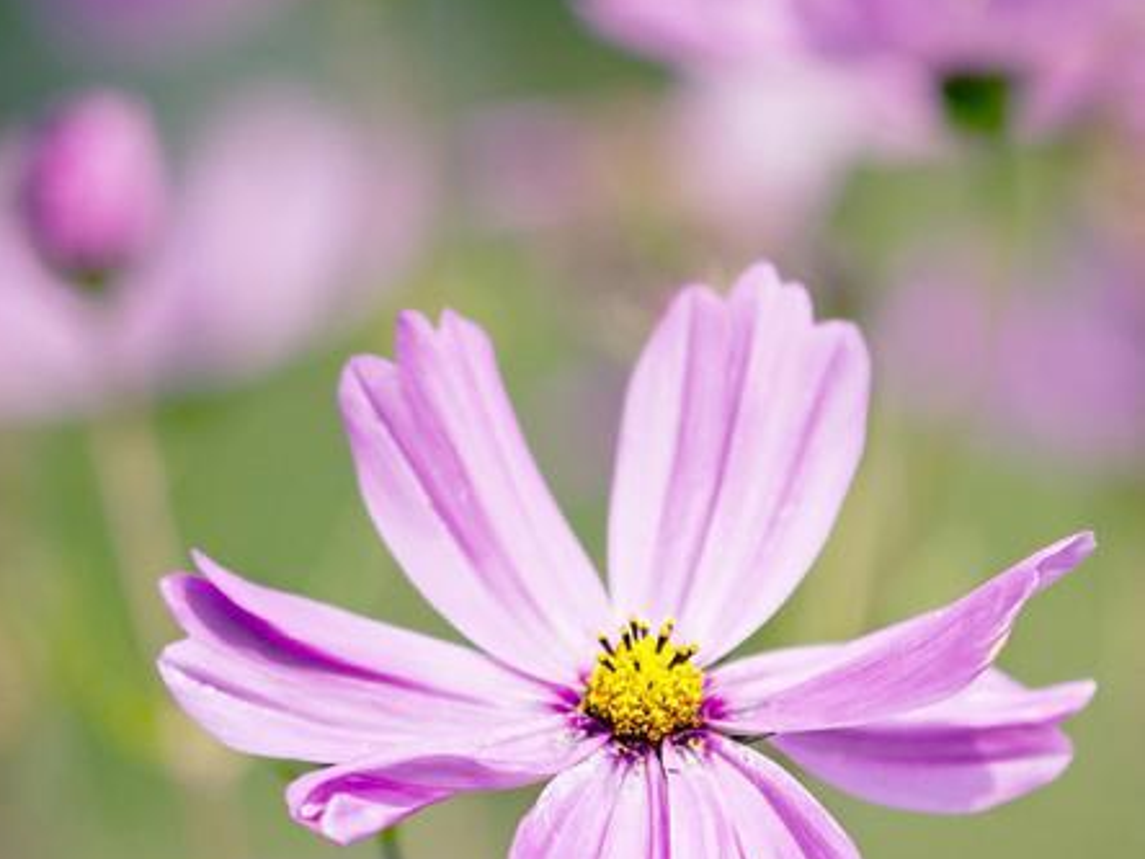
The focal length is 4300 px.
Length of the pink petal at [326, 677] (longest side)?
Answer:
Roughly 1.2 inches
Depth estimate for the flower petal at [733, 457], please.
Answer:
Roughly 14.0 inches
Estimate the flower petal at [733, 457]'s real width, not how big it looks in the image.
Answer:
Roughly 0.7 inches
